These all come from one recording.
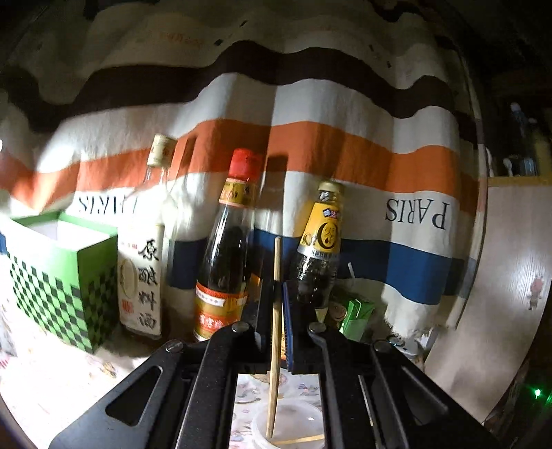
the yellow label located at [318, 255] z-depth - 22.8 cm
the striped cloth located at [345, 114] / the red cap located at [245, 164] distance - 14.6 cm
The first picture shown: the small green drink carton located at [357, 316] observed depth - 24.9 cm
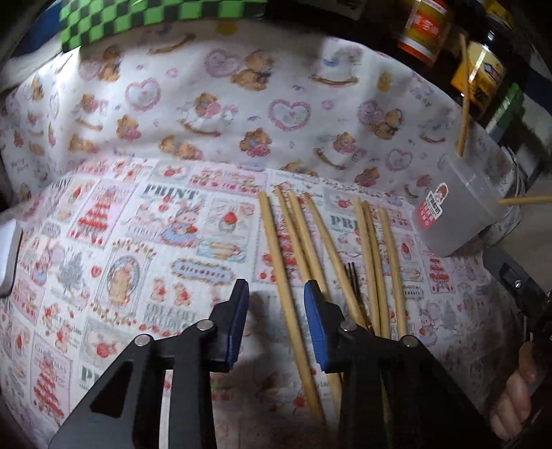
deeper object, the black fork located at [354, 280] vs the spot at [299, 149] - the spot at [299, 149]
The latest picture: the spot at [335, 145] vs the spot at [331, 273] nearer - the spot at [331, 273]
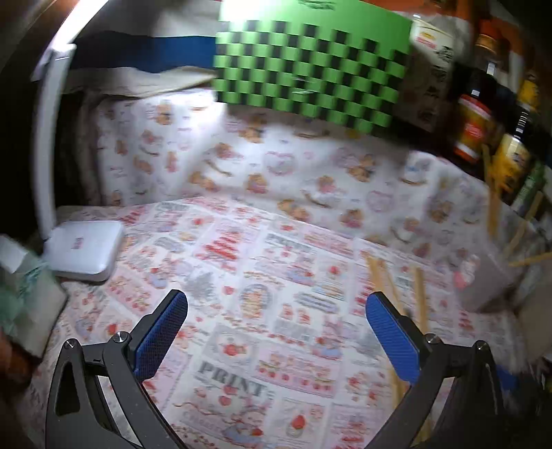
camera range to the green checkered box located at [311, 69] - 14.4 cm
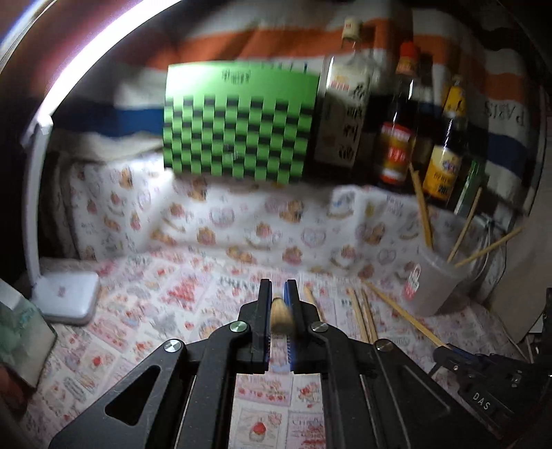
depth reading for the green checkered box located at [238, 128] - 20.9 cm
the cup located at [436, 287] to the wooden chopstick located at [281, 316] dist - 26.5 cm
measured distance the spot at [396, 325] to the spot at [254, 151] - 29.5 cm
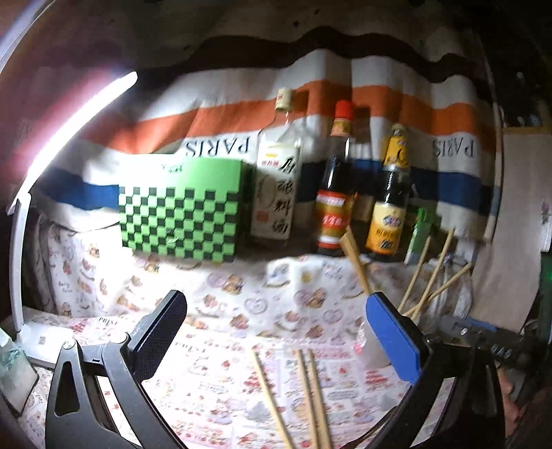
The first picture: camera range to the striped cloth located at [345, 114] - 23.2 cm
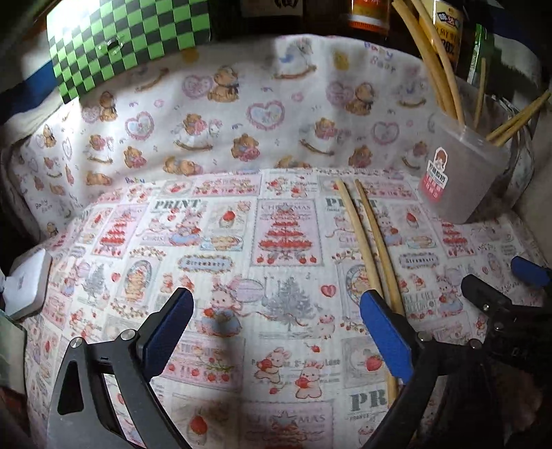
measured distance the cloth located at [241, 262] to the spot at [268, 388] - 9.0 cm
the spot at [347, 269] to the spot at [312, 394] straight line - 9.1 cm
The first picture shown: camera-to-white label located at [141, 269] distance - 19.5 cm
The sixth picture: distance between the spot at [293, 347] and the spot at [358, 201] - 14.5 cm
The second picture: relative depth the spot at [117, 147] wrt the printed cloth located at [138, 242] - 3.1 cm
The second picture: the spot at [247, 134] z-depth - 17.9 cm
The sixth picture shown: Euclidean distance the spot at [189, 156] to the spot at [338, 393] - 24.8 cm
